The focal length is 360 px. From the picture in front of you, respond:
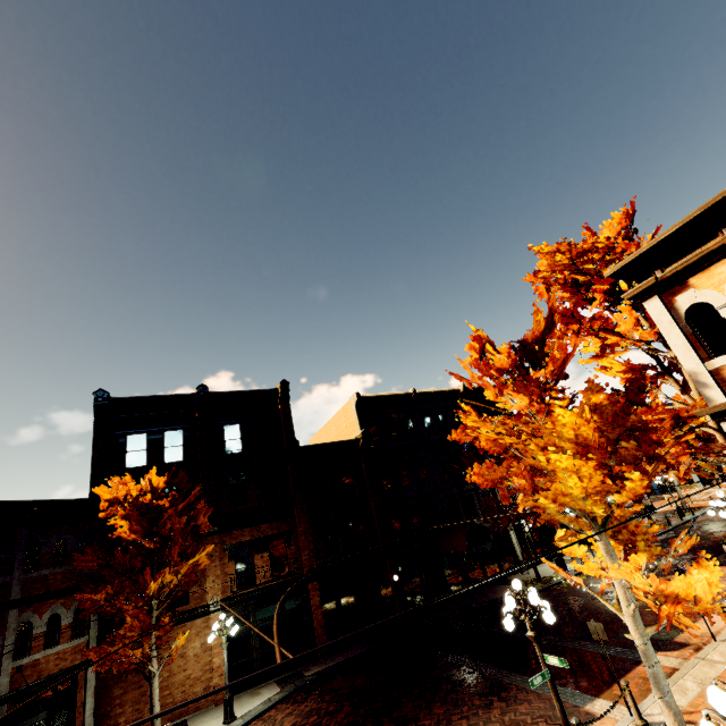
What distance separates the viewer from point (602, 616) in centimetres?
1551

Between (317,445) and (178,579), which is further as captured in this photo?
(317,445)

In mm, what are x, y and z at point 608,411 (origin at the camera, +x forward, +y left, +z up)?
(8438, -5708, -1121)

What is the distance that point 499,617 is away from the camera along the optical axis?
1856 cm

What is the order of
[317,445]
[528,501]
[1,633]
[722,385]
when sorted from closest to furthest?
[722,385]
[528,501]
[1,633]
[317,445]

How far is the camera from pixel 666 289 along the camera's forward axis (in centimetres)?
784

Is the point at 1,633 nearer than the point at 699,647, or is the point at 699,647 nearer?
the point at 699,647

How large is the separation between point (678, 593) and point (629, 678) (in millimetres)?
6679

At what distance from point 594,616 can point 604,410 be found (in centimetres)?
1307

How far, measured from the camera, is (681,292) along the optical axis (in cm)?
762

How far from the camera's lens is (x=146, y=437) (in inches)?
797

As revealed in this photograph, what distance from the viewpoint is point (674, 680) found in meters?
9.88

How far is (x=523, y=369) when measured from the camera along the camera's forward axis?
10.5m

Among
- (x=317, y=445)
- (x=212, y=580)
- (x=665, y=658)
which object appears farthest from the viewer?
(x=317, y=445)

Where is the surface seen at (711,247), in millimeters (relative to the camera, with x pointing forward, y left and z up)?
(7031, -6757, 2230)

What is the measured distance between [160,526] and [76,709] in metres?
7.07

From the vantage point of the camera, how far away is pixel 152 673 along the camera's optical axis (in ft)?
46.1

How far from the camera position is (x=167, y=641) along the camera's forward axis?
14102 millimetres

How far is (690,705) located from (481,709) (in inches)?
212

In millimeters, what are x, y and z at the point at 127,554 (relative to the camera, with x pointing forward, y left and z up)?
(16766, 10871, -8828)

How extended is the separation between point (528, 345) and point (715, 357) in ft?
12.5

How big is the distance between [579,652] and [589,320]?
486 inches

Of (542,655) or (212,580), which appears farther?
(212,580)
